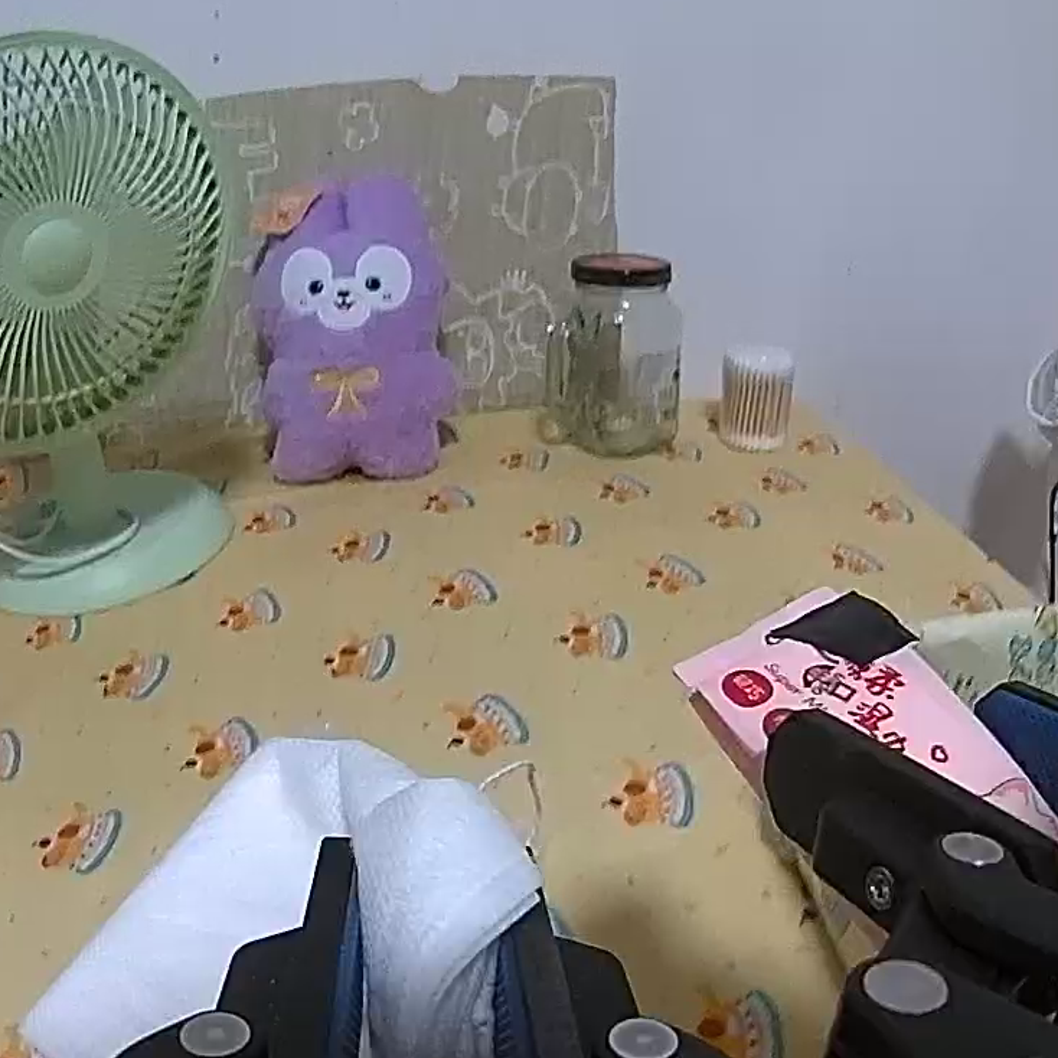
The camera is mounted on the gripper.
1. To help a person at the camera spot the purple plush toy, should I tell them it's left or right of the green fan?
right
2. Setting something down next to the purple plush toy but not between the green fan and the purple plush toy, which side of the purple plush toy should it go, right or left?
right
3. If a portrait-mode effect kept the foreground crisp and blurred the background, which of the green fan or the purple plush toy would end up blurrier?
the purple plush toy
